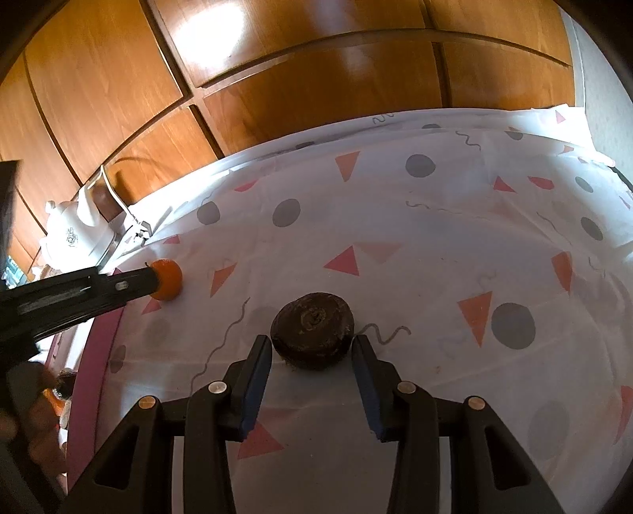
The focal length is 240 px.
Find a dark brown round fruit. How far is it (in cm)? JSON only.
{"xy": [313, 330], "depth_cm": 11.8}
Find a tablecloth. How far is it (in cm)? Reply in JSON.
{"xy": [435, 257], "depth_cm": 14.9}
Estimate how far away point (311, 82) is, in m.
0.274
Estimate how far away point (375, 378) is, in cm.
8.2
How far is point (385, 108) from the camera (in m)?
0.298
